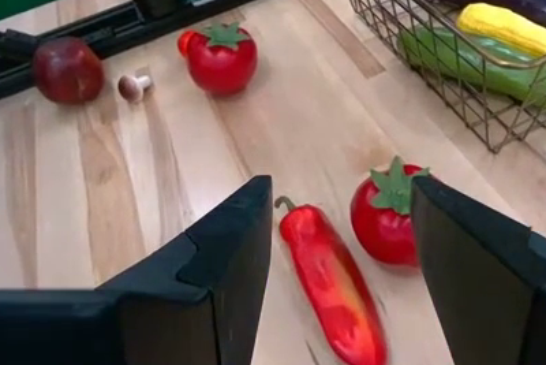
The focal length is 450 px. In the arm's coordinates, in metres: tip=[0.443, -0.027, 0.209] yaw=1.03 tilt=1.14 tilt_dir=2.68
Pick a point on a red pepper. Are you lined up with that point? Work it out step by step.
Red pepper: at (332, 285)
Where the gripper would land if lowered vertically: below the image
Offset right in the image ≈ -0.027 m
Offset up in the image ≈ 0.058 m
Image right, in the arm's axes = (cos(yaw), sin(yaw)) = (cos(1.03), sin(1.03)) = (0.515, 0.857)
Image up, in the arm's axes = (-sin(yaw), cos(yaw)) = (-0.857, 0.515)
Move = offset right · image right + offset up · image up = -0.027 · (0.515, 0.857) + 0.058 · (-0.857, 0.515) = (-0.064, 0.007) m
Goal = tip + move = (0.443, -0.027) + (-0.064, 0.007) = (0.379, -0.020) m
Length of the move = √((-0.064)² + 0.007²) = 0.064 m
Lined up (within 0.02 m)? 0.064 ≥ 0.02, so no
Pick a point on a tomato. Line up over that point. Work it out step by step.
Tomato: at (388, 216)
Where the gripper would land if lowered vertically: below the image
Offset right in the image ≈ 0.012 m
Offset up in the image ≈ 0.087 m
Image right, in the arm's axes = (cos(yaw), sin(yaw)) = (cos(1.03), sin(1.03)) = (0.515, 0.857)
Image up, in the arm's axes = (-sin(yaw), cos(yaw)) = (-0.857, 0.515)
Move = offset right · image right + offset up · image up = 0.012 · (0.515, 0.857) + 0.087 · (-0.857, 0.515) = (-0.068, 0.055) m
Goal = tip + move = (0.443, -0.027) + (-0.068, 0.055) = (0.375, 0.028) m
Length of the move = √((-0.068)² + 0.055²) = 0.087 m
Lined up to begin with (within 0.02 m)? 0.087 ≥ 0.02, so no
